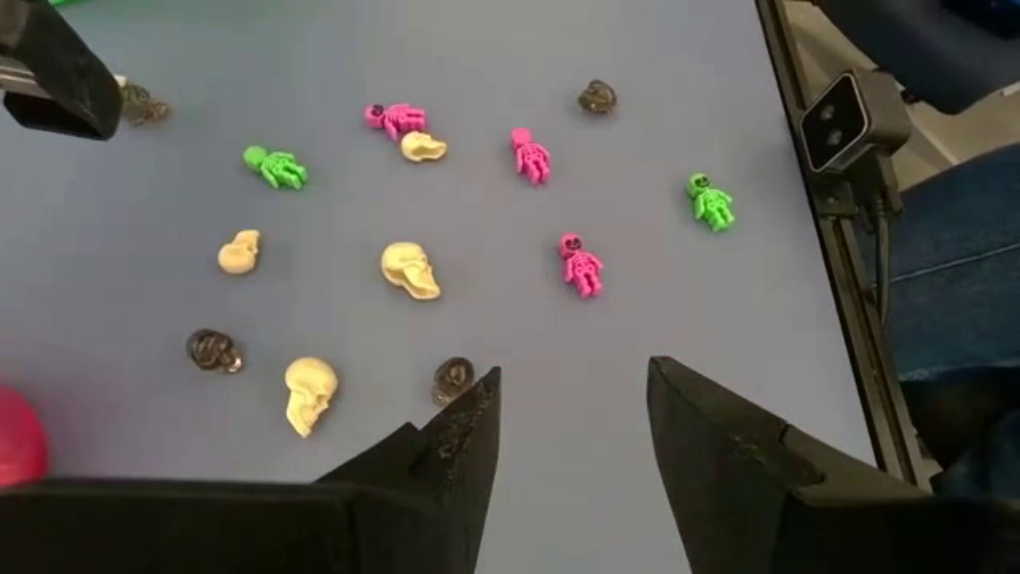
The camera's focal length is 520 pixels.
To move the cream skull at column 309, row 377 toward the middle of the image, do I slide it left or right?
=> right
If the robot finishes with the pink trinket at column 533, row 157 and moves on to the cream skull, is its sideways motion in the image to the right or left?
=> left
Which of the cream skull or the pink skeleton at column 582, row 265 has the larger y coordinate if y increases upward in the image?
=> the pink skeleton
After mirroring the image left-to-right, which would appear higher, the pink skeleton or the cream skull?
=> the pink skeleton
